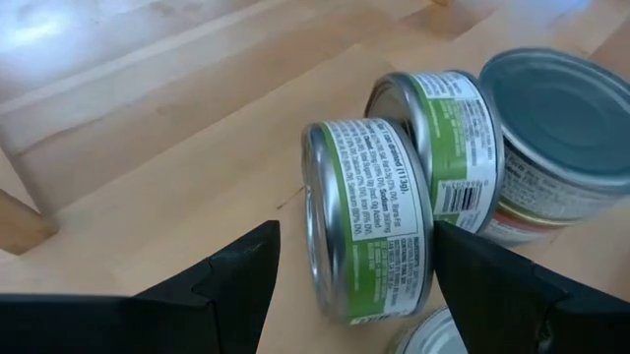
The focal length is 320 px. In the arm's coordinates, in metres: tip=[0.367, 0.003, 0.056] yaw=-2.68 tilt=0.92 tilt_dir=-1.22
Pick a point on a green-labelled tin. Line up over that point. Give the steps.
Green-labelled tin: at (368, 205)
Spot straight below the gripper: (347, 235)
Gap right in the picture ≈ 0.005 m
Gap up in the picture ≈ 0.005 m
Picture right, in the arm's axes = (cos(yaw), sin(yaw)) = (cos(-2.68), sin(-2.68)) = (-0.895, -0.445)
Picture up, in the arm's axes = (-sin(yaw), cos(yaw)) = (0.445, -0.895)
Move = gap right × picture right + gap up × picture up = 0.005 × (-0.895, -0.445) + 0.005 × (0.445, -0.895) = (-0.002, -0.007) m
Target = tip + move = (0.367, 0.003) + (-0.002, -0.007) = (0.365, -0.004) m
Distance to move = √((-0.002)² + (-0.007)²) = 0.007 m
Already lined up (within 0.02 m)? 0.007 < 0.02, so yes
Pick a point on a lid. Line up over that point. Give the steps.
Lid: at (561, 98)
Spot straight below the gripper: (347, 235)
Gap right in the picture ≈ 0.105 m
Gap up in the picture ≈ 0.070 m
Picture right, in the arm's axes = (cos(yaw), sin(yaw)) = (cos(-2.68), sin(-2.68)) = (-0.895, -0.445)
Picture up, in the arm's axes = (-sin(yaw), cos(yaw)) = (0.445, -0.895)
Move = gap right × picture right + gap up × picture up = 0.105 × (-0.895, -0.445) + 0.070 × (0.445, -0.895) = (-0.063, -0.109) m
Target = tip + move = (0.367, 0.003) + (-0.063, -0.109) = (0.304, -0.106) m
Distance to move = √((-0.063)² + (-0.109)²) = 0.126 m
Already lined up (within 0.02 m)? 0.126 ≥ 0.02, so no
